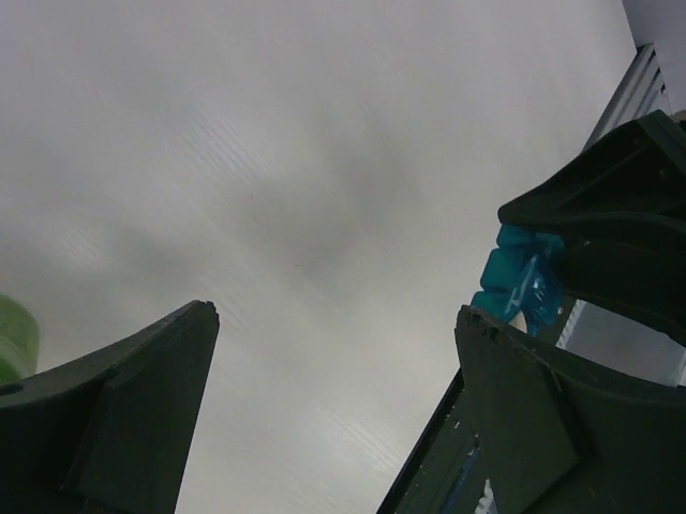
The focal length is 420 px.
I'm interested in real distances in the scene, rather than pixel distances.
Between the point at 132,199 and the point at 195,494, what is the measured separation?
0.608ft

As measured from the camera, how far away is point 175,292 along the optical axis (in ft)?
0.819

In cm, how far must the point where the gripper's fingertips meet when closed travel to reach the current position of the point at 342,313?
17.3

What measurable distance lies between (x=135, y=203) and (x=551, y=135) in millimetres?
442

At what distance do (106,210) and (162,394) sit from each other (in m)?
0.161

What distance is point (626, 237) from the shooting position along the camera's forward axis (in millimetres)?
176

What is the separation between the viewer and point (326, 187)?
0.307 m

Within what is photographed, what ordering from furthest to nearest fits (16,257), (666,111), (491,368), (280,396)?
(666,111) → (280,396) → (16,257) → (491,368)

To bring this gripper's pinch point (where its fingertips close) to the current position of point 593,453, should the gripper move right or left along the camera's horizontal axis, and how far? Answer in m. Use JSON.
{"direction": "right", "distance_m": 0.044}

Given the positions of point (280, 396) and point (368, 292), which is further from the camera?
point (368, 292)

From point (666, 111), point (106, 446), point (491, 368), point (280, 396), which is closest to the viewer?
point (106, 446)

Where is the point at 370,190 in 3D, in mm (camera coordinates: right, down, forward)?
(21, -54, 330)

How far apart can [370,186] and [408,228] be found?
5.3 cm

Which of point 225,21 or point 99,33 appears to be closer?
point 99,33

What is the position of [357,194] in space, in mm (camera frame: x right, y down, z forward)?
(10, -50, 323)

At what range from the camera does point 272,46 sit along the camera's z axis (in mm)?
277

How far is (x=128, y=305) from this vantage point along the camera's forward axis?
0.235 m

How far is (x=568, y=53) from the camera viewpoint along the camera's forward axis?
1.600 feet

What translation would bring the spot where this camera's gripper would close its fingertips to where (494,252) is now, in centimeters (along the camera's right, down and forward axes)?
(8.6, -2.2, 8.1)

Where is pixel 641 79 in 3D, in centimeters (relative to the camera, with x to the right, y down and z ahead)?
(43.0, -26.0, 60.2)

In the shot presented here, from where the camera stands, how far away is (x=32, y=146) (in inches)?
8.14

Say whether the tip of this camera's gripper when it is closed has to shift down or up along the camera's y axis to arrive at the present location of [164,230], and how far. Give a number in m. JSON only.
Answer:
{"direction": "up", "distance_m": 0.035}

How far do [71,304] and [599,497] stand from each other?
0.787 feet

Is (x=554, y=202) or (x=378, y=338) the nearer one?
(x=554, y=202)

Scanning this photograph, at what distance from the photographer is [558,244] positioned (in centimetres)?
24.3

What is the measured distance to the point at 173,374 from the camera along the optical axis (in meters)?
0.110

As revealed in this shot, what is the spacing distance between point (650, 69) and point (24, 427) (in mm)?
808
